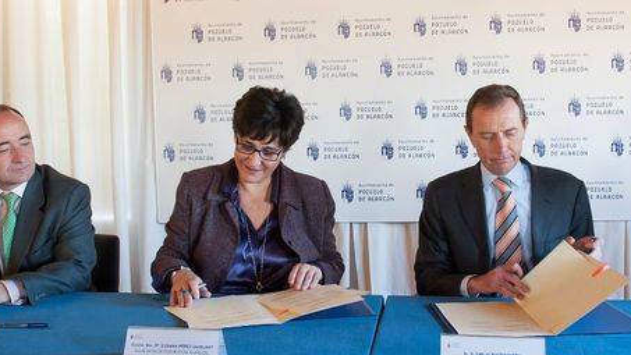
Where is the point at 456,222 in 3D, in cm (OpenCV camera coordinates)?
(51, 16, 268)

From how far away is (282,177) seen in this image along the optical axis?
276 cm

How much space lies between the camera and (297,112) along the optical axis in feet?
8.74

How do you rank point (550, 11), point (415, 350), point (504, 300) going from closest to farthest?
point (415, 350)
point (504, 300)
point (550, 11)

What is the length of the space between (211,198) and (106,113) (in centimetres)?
207

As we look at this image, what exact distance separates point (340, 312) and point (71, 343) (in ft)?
2.38

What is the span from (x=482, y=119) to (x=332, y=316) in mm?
893

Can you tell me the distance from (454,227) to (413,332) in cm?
77

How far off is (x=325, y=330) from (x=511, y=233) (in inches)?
37.0

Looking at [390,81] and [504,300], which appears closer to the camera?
[504,300]

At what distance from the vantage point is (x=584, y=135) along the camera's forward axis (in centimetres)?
401

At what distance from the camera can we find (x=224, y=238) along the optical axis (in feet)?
8.73

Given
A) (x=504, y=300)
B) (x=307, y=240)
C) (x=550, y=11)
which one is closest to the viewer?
(x=504, y=300)

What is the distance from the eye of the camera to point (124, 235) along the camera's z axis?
452 centimetres

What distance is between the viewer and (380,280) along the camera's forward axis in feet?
14.3

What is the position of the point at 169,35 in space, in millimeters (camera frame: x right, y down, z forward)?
(-846, -826, 4308)

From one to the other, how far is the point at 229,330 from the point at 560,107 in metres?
2.67

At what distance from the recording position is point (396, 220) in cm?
424

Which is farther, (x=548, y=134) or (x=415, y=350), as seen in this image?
(x=548, y=134)

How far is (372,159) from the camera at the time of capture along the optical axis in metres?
4.21

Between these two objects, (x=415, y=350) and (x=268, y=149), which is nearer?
(x=415, y=350)

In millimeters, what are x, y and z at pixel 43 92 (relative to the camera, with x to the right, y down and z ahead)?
(-1631, -514, 4528)

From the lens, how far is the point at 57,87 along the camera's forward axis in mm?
4541
